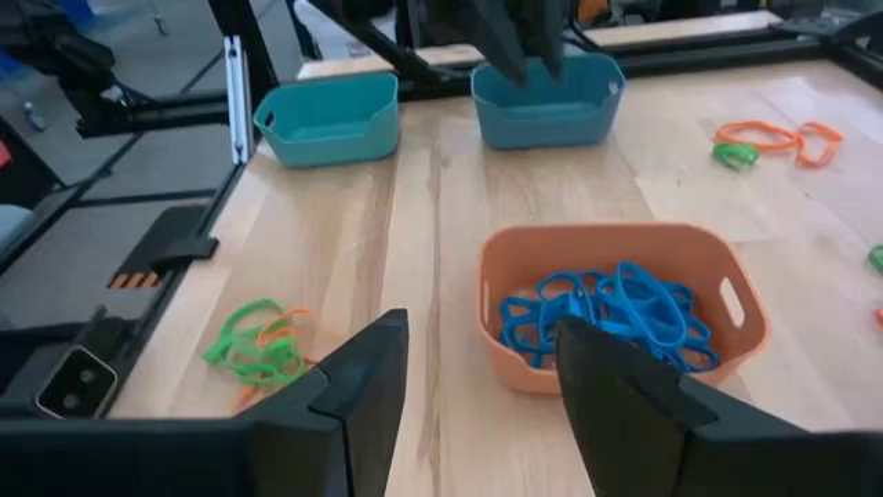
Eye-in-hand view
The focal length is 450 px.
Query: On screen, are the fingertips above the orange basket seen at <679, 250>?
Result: no
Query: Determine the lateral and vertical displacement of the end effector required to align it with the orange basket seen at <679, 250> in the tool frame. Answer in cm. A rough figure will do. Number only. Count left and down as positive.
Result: [-15, 5]
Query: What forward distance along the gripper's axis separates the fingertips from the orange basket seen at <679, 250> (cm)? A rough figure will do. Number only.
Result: 18
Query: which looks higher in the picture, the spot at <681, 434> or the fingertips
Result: the fingertips
